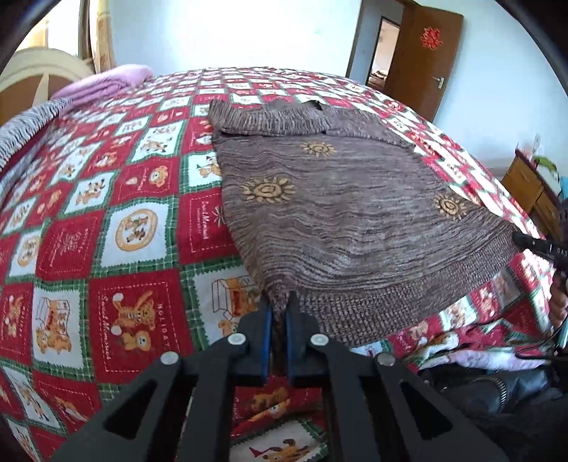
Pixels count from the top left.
### Not the pixel distance, the real one: how far is the brown knitted sweater at (x=341, y=213) from point (x=305, y=241)? Answer in inches. Return JSON.
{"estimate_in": 2.4}

### Depth reading at point (x=174, y=224)? Answer in inches. Return JSON.
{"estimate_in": 7.7}

